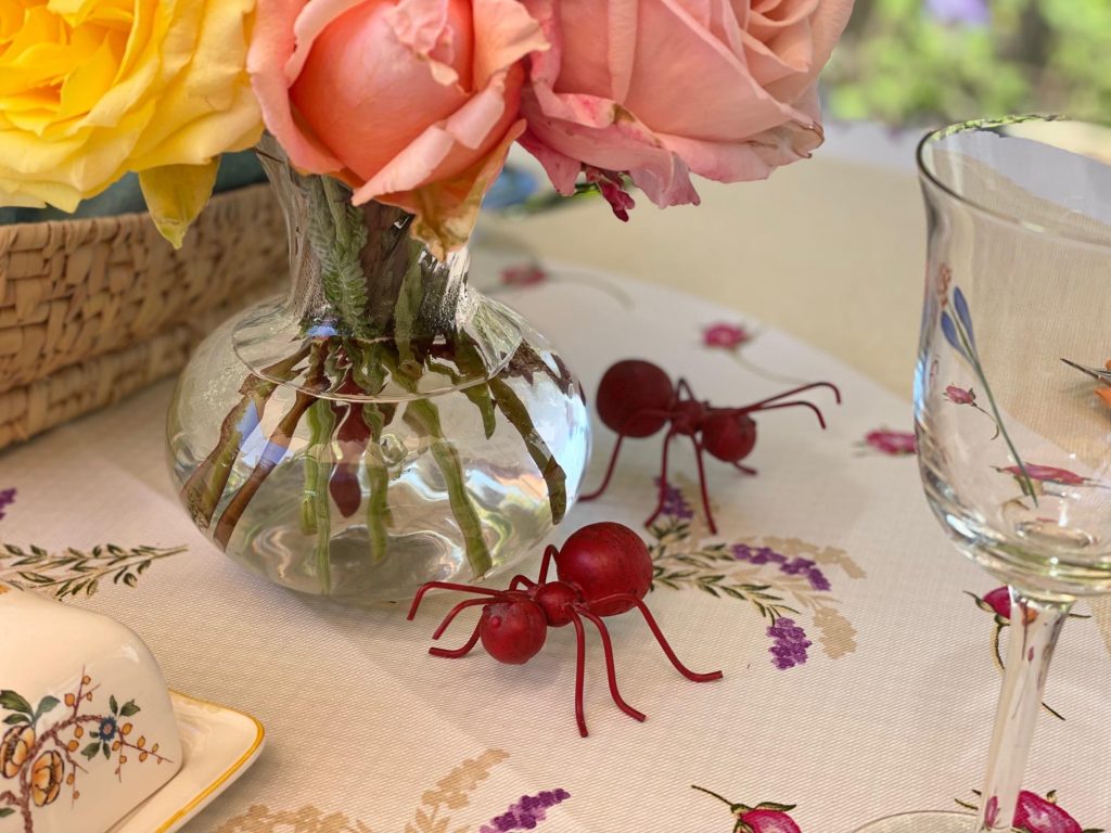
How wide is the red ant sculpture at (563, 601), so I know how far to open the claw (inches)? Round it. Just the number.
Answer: 2
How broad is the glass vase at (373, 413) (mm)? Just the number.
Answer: 111
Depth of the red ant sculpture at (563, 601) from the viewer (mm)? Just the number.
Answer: 566
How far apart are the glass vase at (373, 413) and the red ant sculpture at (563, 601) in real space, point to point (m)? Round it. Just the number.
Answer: 0.08
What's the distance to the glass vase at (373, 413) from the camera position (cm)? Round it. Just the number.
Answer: 56
